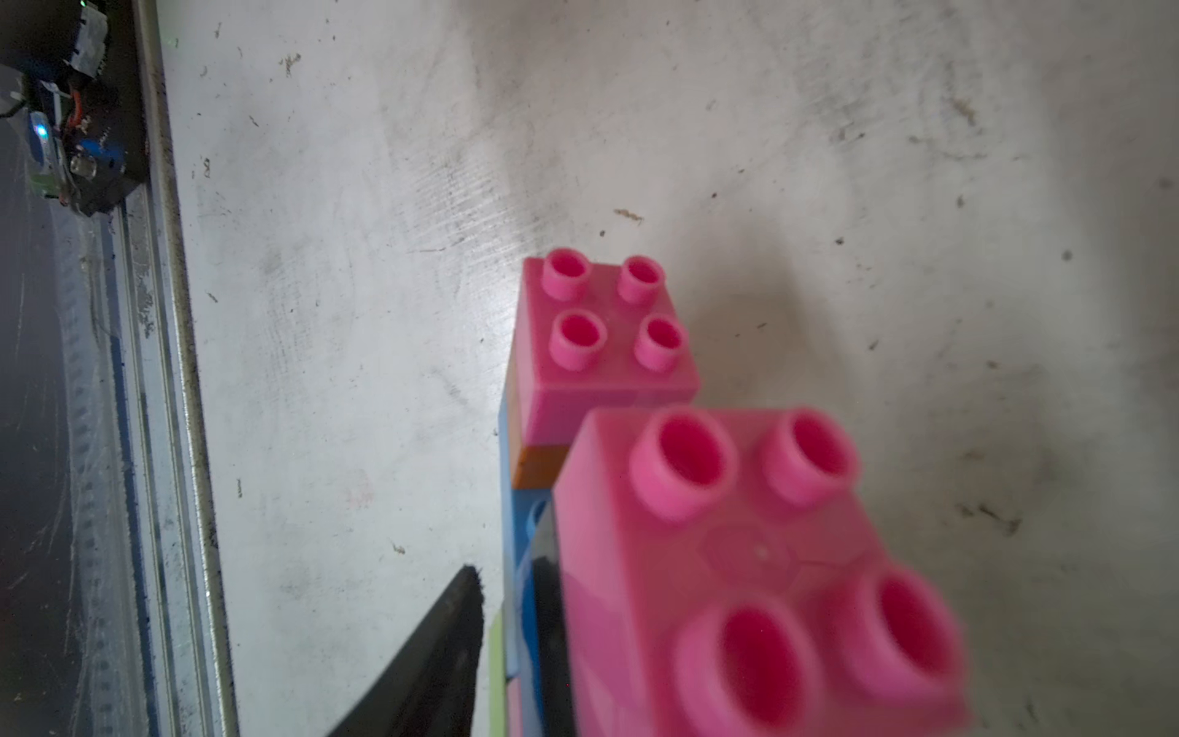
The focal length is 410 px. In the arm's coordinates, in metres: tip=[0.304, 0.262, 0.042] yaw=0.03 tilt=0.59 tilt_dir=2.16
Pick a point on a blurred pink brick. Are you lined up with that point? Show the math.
Blurred pink brick: pixel (733, 575)
Going straight down, the gripper lands at: (640, 536)
Gap right in the image: about 0.031 m
Gap up in the image: about 0.026 m (as if seen from straight overhead; perspective puts the point's pixel below the landing spot)
Image right, in the arm's axes = (cos(yaw), sin(yaw)) = (cos(0.03), sin(0.03)) = (1.000, 0.030)
Image up, in the arm's axes = (-sin(yaw), cos(yaw)) = (-0.030, 1.000)
Move = gap right * image right + gap up * image up = 0.031 * (1.000, 0.030) + 0.026 * (-0.030, 1.000) = (0.030, 0.027) m
New position = tip + move = (0.304, 0.262) + (0.030, 0.027) = (0.334, 0.289) m
Length of the move = sqrt(0.030^2 + 0.027^2) = 0.040 m
Lined up (within 0.02 m)? 0.040 >= 0.02, so no
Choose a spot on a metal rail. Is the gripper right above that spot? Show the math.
Metal rail: pixel (173, 383)
Going straight down, the gripper lands at: (640, 536)
Gap right in the image: about -0.256 m
Gap up in the image: about 0.041 m
Image right, in the arm's axes = (cos(yaw), sin(yaw)) = (cos(0.03), sin(0.03)) = (1.000, 0.030)
Image up, in the arm's axes = (-sin(yaw), cos(yaw)) = (-0.030, 1.000)
Move = gap right * image right + gap up * image up = -0.256 * (1.000, 0.030) + 0.041 * (-0.030, 1.000) = (-0.257, 0.033) m
New position = tip + move = (0.304, 0.262) + (-0.257, 0.033) = (0.047, 0.295) m
Length of the move = sqrt((-0.257)^2 + 0.033^2) = 0.259 m
Lined up (within 0.02 m)? 0.259 >= 0.02, so no
